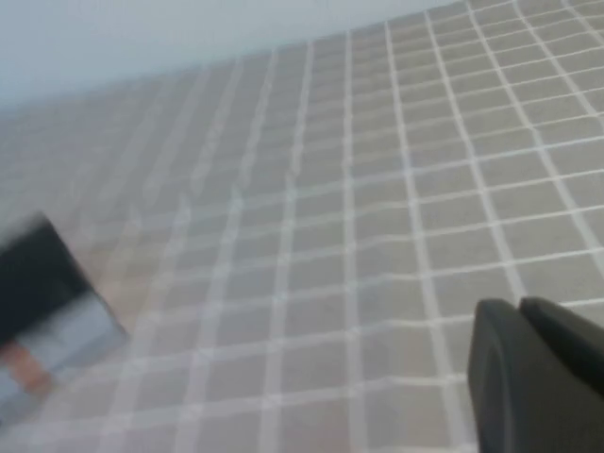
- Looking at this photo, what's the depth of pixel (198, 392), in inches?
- 13.0 in
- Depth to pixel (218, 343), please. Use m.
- 0.356 m
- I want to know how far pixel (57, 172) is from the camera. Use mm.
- 612 mm
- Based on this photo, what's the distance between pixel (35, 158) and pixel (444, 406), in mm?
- 555 mm
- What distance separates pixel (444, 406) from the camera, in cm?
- 28.0 cm
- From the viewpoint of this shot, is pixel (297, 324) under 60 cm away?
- yes
